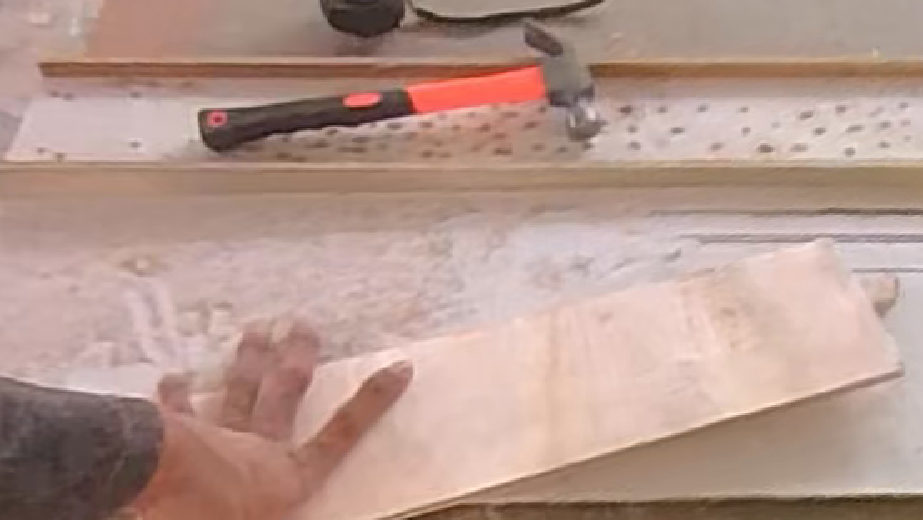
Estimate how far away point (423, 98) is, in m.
0.798
